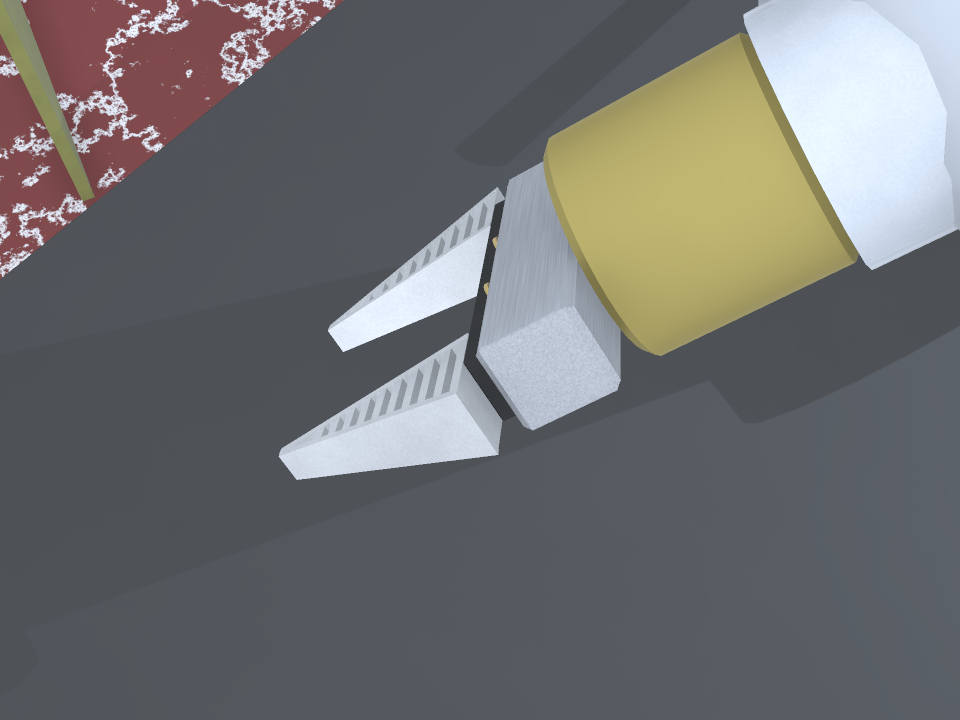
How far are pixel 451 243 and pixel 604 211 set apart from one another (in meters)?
0.10

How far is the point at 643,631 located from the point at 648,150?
0.41 metres

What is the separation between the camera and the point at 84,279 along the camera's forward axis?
0.83 meters

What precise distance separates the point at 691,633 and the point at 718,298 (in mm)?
384

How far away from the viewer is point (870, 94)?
0.36 metres

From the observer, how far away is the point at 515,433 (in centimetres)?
78.7

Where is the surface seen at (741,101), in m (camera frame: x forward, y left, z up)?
(0.376, -0.070, 0.069)

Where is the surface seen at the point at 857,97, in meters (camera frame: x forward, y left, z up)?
(0.361, -0.097, 0.067)

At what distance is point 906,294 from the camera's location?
82.3 cm

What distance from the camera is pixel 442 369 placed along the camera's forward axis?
390mm

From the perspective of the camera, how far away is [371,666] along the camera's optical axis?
732mm

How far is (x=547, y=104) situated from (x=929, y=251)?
24.8 centimetres

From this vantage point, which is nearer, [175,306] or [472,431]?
[472,431]

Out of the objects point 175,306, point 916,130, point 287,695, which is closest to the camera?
point 916,130

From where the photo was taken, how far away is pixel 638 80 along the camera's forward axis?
88.6 cm

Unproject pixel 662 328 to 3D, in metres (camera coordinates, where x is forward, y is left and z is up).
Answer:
(0.401, -0.052, 0.009)

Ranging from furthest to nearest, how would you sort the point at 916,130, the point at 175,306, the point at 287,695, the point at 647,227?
the point at 175,306 > the point at 287,695 > the point at 647,227 > the point at 916,130

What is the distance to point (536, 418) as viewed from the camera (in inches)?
15.06

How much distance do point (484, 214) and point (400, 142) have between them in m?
0.39

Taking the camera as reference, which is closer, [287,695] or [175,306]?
[287,695]

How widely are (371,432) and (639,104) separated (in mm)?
119

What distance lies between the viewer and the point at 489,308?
15.54 inches

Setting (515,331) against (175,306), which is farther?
(175,306)
